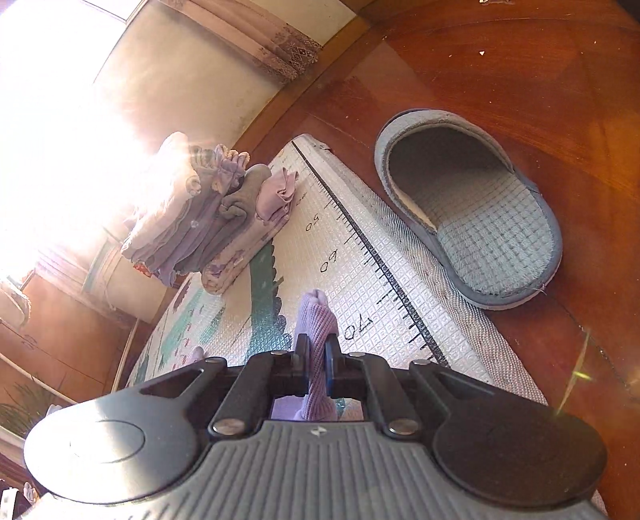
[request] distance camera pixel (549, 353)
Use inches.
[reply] 4.6 in.
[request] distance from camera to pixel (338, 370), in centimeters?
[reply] The depth is 9.2 cm.
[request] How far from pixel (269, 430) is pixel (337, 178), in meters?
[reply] roughly 0.401 m
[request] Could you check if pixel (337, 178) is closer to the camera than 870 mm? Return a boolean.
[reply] True
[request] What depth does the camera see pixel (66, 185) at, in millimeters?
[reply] Its depth is about 1275 mm.
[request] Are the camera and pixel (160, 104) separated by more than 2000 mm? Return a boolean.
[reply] False
